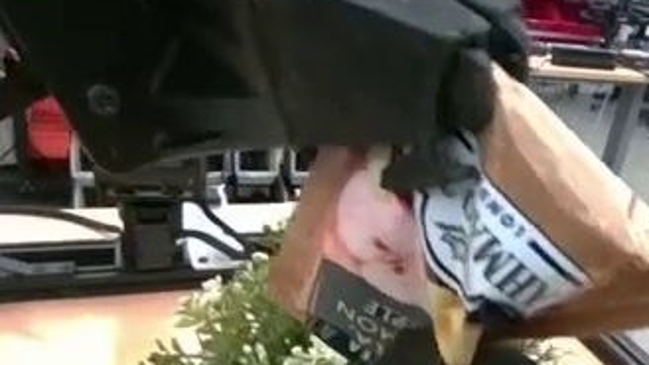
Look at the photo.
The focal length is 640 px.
What's the distance from my viewpoint to the surface at 527,227?

Around 8.5cm.

nearer the camera? the pale brown tea sachet near 507,243 or the surface at 72,237

the pale brown tea sachet near 507,243

Depth reading at the surface at 95,32?

About 11.2cm.

If you measured straight from the surface at 557,316 to the surface at 48,0 with a ruler, what would you get?

About 9.3cm apart.

So how far away from us is the surface at 48,0 in this picture?

Its depth is about 10.9cm.

Tell me the distance from the viewpoint to the surface at 557,316.

Somewhere near 8.6cm.

